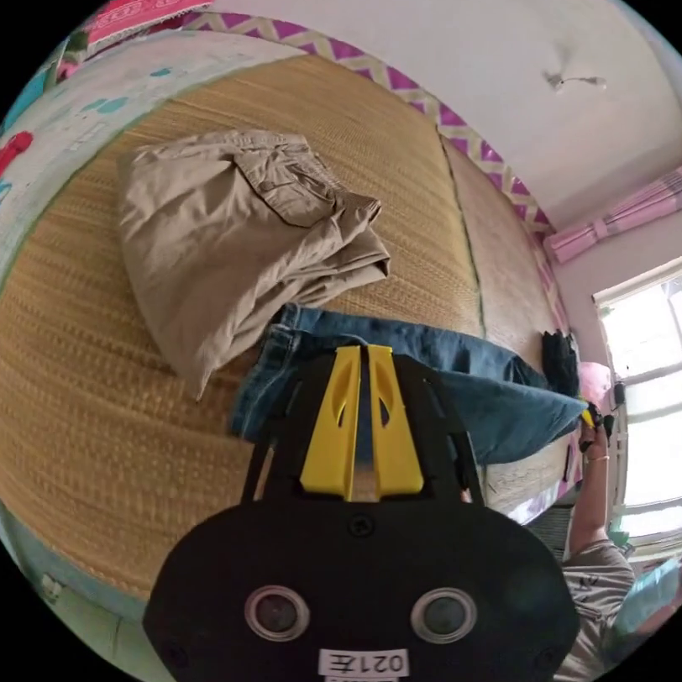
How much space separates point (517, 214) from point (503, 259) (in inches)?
57.03

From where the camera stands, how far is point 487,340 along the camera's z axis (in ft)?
2.321

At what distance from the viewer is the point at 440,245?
72.8 cm

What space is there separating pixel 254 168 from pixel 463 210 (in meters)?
1.022

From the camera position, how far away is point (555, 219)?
5.798 feet

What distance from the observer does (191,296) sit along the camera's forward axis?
11.21 inches

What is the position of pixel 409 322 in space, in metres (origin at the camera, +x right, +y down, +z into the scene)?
(0.157, -0.042, 0.527)

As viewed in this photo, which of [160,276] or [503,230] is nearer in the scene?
[160,276]

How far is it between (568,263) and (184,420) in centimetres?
325.0

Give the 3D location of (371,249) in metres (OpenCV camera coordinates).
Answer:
(0.063, -0.196, 0.485)

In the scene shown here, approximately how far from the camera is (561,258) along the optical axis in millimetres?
1791

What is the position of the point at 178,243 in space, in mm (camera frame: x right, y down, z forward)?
(-246, -143, 294)

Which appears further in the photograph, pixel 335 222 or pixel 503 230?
pixel 503 230

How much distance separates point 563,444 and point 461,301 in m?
1.265

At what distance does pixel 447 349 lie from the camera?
565 mm

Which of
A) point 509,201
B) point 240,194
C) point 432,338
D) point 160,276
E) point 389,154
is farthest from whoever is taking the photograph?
point 509,201

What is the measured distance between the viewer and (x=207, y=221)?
0.334 metres

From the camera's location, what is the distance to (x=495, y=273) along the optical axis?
931mm

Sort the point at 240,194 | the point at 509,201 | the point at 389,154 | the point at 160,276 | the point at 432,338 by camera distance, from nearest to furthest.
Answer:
the point at 160,276
the point at 240,194
the point at 432,338
the point at 389,154
the point at 509,201

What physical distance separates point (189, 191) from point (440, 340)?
2.065 feet

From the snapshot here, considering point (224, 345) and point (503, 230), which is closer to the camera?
point (224, 345)

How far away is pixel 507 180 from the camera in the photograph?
164.5 centimetres

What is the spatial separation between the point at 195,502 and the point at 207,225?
0.429 meters
